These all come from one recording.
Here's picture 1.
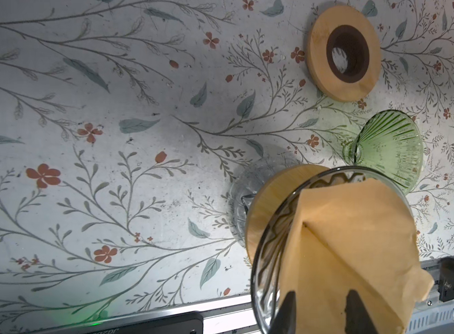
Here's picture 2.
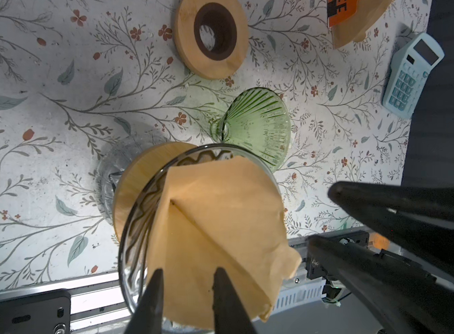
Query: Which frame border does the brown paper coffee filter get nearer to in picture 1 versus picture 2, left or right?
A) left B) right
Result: B) right
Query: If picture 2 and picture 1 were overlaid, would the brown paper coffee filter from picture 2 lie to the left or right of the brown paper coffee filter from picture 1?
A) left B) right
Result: A) left
